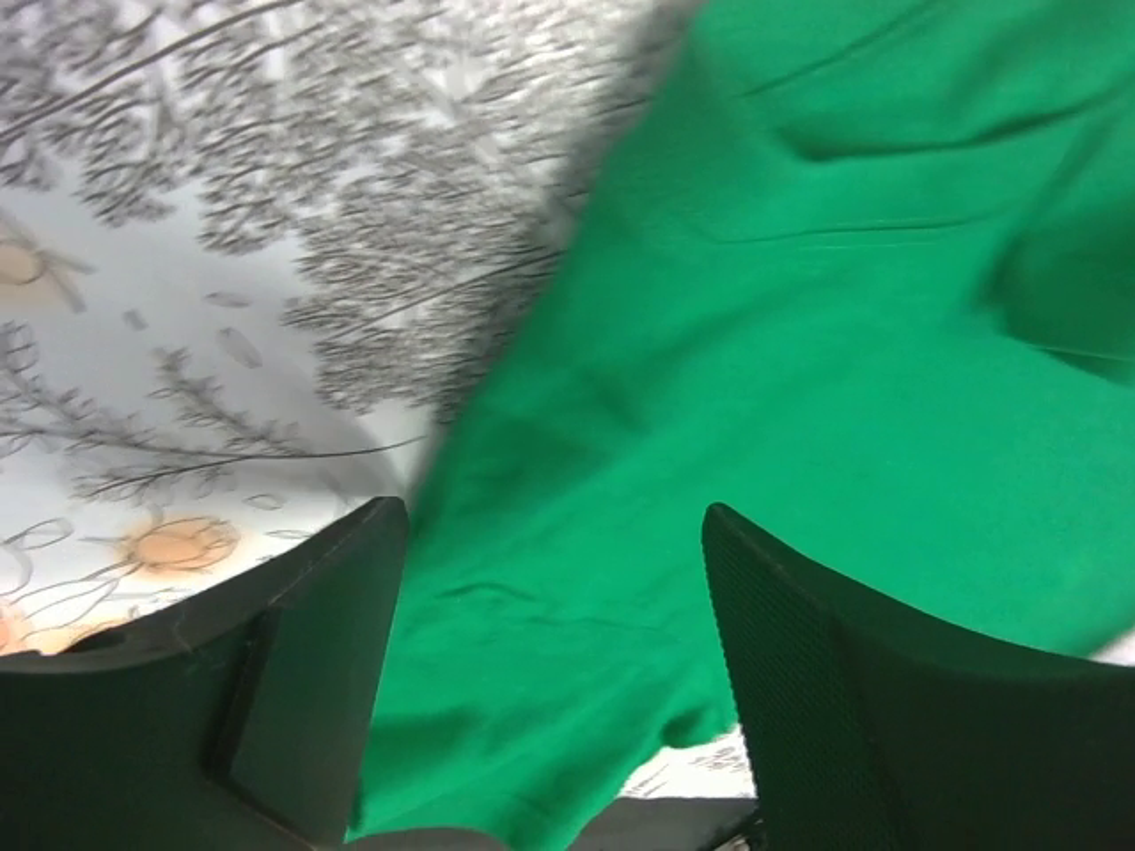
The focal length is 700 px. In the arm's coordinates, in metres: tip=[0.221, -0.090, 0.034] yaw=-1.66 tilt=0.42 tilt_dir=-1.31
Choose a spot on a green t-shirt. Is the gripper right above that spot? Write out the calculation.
Green t-shirt: at (837, 311)
Spot straight below the gripper: (526, 477)
Gap right in the picture: about 0.075 m
Gap up in the picture: about 0.027 m
Picture right, in the arm's axes = (cos(yaw), sin(yaw)) = (cos(-1.66), sin(-1.66)) = (-0.089, -0.996)
Picture up, in the arm's axes = (-sin(yaw), cos(yaw)) = (0.996, -0.089)
Move = gap right * picture right + gap up * picture up = 0.075 * (-0.089, -0.996) + 0.027 * (0.996, -0.089) = (0.020, -0.077) m
Target = tip + move = (0.221, -0.090) + (0.020, -0.077) = (0.241, -0.167) m
Distance to move = sqrt(0.020^2 + (-0.077)^2) = 0.080 m
Lined up (within 0.02 m)? 0.080 >= 0.02, so no
